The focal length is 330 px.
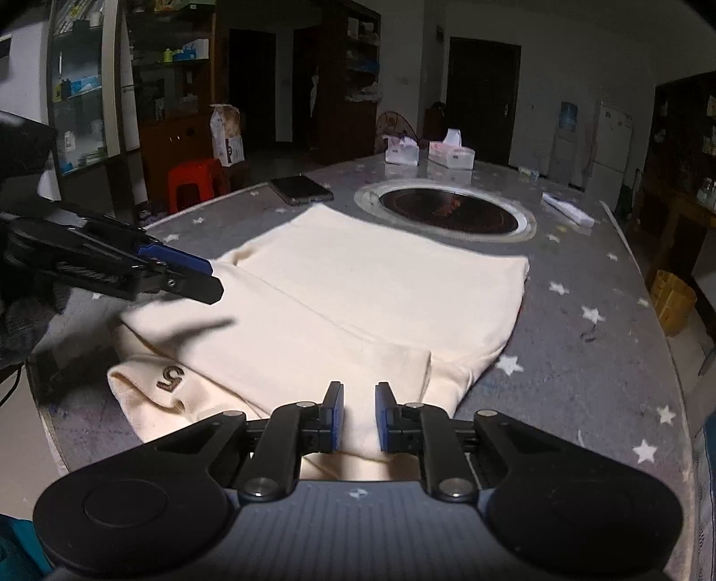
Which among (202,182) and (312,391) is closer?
(312,391)

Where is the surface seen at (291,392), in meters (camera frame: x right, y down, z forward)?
(-0.037, 0.047, 0.180)

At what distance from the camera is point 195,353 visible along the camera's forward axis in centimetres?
19.8

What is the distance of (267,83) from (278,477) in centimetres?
542.7

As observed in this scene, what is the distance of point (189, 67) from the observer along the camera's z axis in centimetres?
176.1

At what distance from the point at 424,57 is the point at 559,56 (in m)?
1.95

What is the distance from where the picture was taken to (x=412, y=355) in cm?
19.9

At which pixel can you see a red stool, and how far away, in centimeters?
(196,178), 174.5 centimeters

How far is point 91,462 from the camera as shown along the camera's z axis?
13.7 cm

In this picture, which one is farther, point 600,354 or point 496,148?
point 496,148

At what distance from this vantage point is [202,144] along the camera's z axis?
196.5 cm

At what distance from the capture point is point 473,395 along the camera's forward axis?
0.20 m

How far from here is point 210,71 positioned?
5.936 ft

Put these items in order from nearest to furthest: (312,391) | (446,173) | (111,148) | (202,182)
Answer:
1. (312,391)
2. (446,173)
3. (111,148)
4. (202,182)

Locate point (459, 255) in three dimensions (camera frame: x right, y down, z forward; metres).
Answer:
(0.112, -0.059, 0.351)

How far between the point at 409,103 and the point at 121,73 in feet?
11.36

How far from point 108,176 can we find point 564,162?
4990mm

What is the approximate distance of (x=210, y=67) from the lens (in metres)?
1.79

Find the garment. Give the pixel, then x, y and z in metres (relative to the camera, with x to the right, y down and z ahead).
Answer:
(381, 286), at (0.021, -0.020, 0.297)
